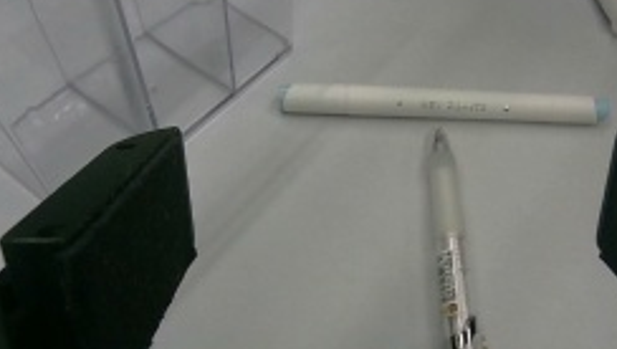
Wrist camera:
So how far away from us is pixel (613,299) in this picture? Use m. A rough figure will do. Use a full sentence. Pixel (613,299) sits 0.19m from the camera.
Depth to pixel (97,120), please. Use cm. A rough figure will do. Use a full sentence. Pixel (97,120) lies at roughly 19cm from the camera.
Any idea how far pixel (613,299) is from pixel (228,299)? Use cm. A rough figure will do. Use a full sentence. The distance from pixel (613,299) to pixel (228,299) is 14cm.
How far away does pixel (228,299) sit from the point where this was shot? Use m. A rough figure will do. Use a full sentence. In this image, the depth of pixel (228,299) is roughly 0.19m.
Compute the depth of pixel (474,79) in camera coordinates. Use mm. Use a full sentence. The distance between the lens and pixel (474,79) is 256mm.
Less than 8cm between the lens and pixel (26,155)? no
